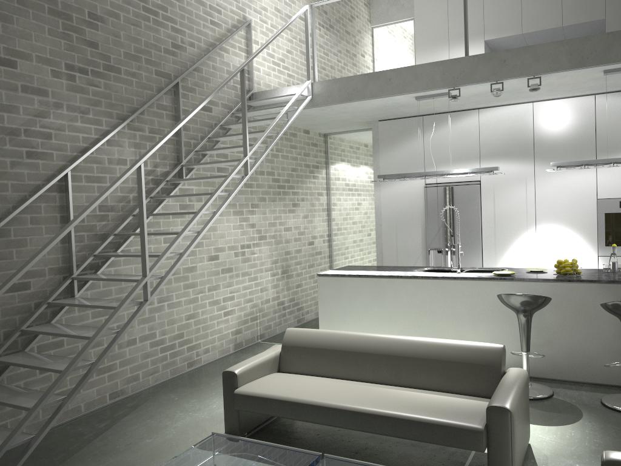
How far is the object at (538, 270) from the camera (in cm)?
572.2
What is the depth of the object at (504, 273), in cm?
549.3
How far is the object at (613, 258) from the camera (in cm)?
536.6
